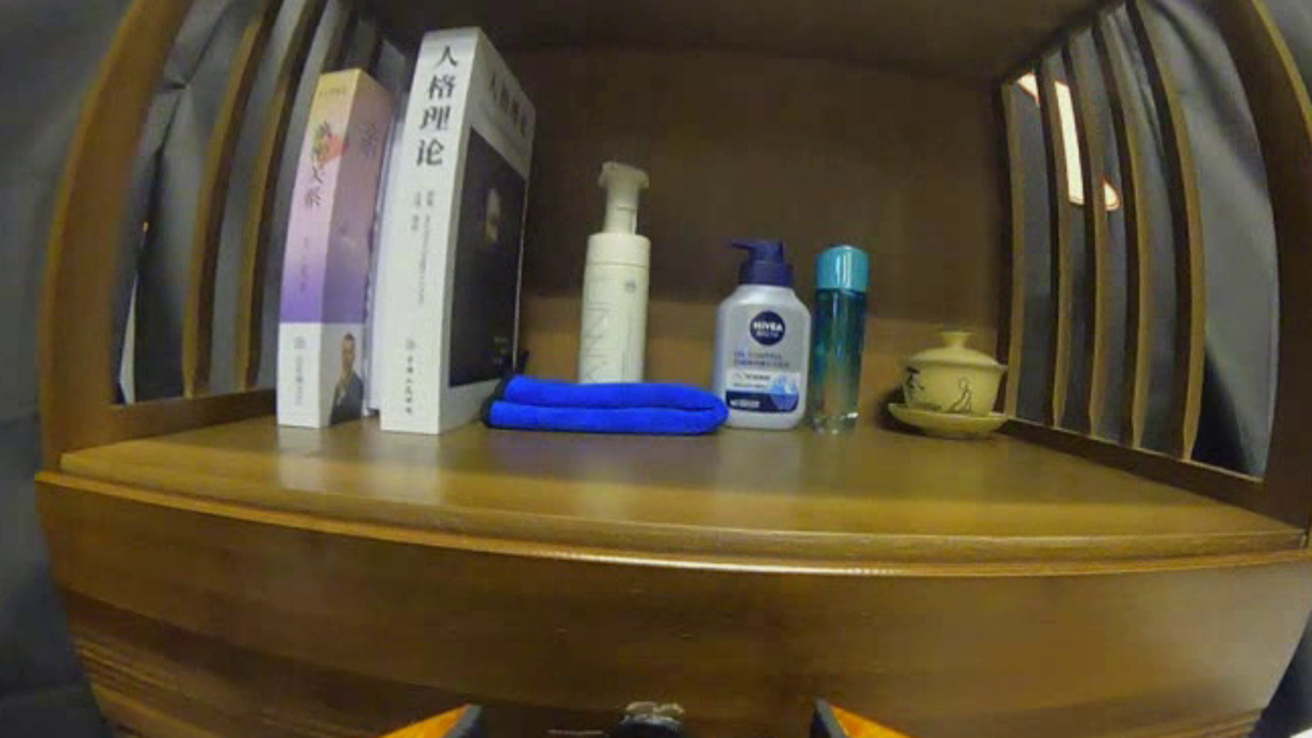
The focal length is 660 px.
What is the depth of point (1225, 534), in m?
0.189
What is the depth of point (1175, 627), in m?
0.178
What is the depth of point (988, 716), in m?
0.186
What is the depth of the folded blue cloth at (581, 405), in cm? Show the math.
Actual size ≈ 13.4 cm
Edge pixels: (492, 401), (727, 414)
Size in pixels = sqrt((727 - 492)^2 + (414 - 401)^2) = 235 px
Depth = focal length * actual size / size in pixels = 660 * 13.4 / 235 = 37.6 cm
